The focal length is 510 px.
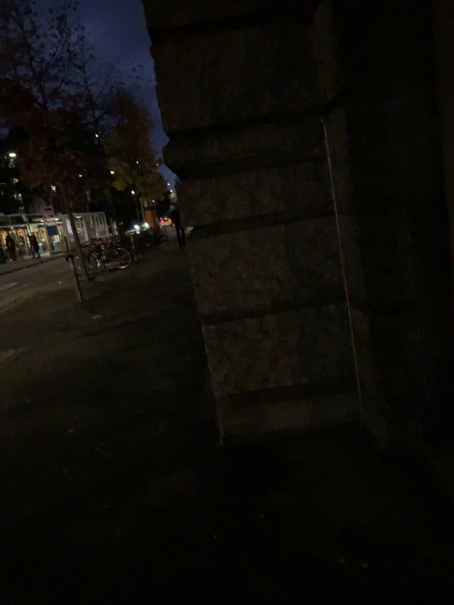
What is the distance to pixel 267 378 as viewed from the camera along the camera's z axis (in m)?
2.98

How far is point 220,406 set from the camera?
9.94 feet

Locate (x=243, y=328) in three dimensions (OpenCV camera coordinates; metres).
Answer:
(0.10, 0.19, 2.93)

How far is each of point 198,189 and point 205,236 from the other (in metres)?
0.26

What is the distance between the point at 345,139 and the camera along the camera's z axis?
7.69 feet

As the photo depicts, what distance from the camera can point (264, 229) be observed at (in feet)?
9.20

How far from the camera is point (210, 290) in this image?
2854mm

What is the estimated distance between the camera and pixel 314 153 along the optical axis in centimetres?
273

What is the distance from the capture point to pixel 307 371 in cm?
298

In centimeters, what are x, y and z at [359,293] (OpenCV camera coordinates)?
(68, -1, 258)

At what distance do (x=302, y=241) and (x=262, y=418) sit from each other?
108cm

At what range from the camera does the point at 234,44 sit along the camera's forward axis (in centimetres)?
264

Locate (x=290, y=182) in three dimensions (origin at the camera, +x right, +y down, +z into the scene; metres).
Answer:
(0.35, -0.62, 2.76)

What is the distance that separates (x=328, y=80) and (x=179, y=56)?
790 millimetres

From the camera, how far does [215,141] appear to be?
271 centimetres
